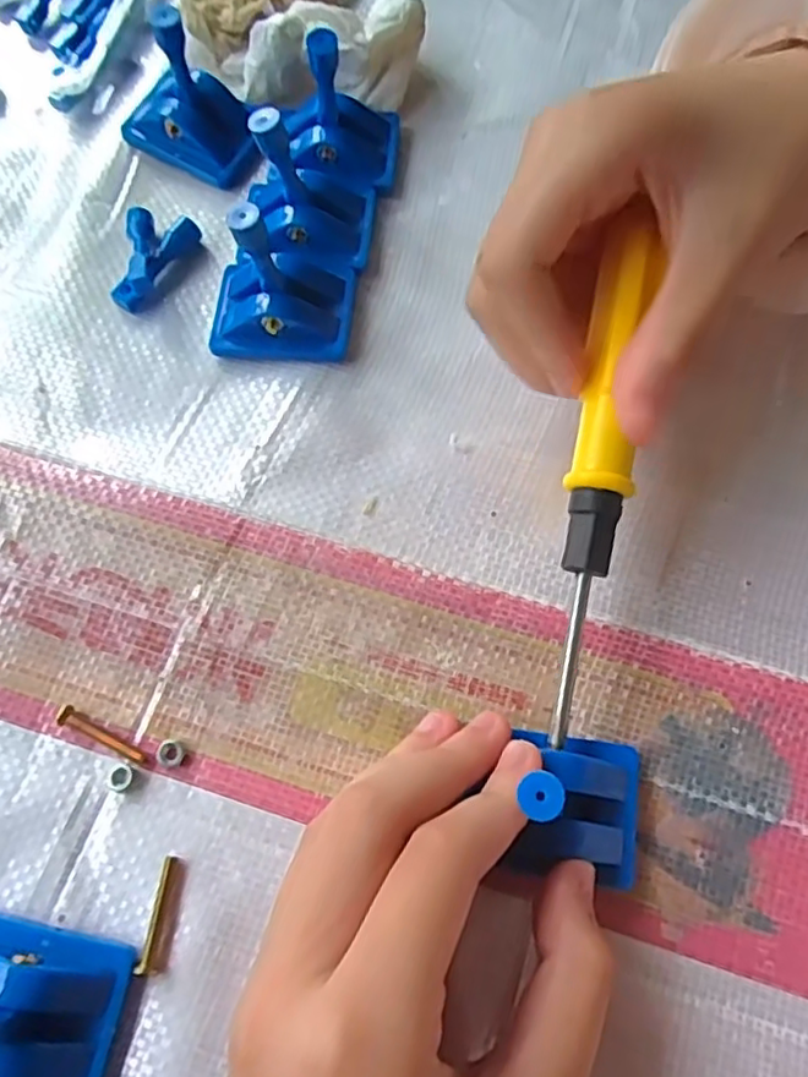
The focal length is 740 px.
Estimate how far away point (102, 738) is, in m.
0.20
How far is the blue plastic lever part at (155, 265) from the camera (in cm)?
24.0
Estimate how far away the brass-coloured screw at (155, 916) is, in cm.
18.2
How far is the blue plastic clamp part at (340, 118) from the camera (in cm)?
24.4
